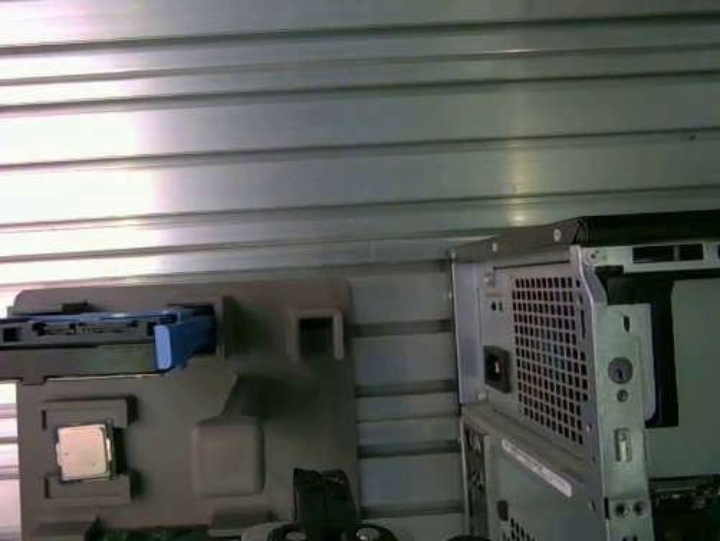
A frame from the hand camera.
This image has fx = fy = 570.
open gripper how much for the processor chip at column 84, row 451, in centimeters?

3.5 centimeters

How far is the processor chip at column 84, row 451 from me, looking through this camera, in centimeters?

35.1 centimeters

